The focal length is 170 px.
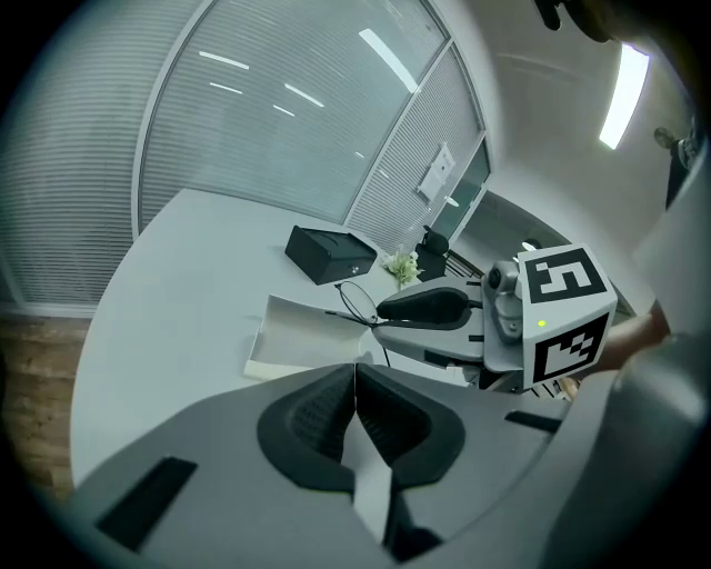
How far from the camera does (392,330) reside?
14.8 cm

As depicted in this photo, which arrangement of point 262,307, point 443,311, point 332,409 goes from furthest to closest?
point 262,307 → point 443,311 → point 332,409

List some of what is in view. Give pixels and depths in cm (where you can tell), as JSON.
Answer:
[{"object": "glasses", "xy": [357, 302]}, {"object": "case", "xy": [302, 332], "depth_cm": 25.3}]

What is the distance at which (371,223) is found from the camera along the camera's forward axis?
1.285 metres

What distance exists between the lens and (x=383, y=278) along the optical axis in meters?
0.638

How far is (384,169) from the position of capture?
102.6 cm

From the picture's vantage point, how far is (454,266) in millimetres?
3082

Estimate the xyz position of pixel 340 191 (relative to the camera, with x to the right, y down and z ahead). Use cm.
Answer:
(-9.4, -57.0, 95.7)

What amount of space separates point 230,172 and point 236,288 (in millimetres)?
663

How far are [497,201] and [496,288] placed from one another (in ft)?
12.046

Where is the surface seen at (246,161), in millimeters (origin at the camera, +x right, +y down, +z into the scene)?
(-480, -537, 562)

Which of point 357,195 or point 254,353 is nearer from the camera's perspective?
point 254,353

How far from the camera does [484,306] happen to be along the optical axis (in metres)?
0.126

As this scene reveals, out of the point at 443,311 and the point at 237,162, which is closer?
the point at 443,311

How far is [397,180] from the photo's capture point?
115.0 centimetres

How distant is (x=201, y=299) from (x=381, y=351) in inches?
12.51

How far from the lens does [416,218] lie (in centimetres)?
161.0

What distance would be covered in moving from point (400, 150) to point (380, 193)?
0.349 meters
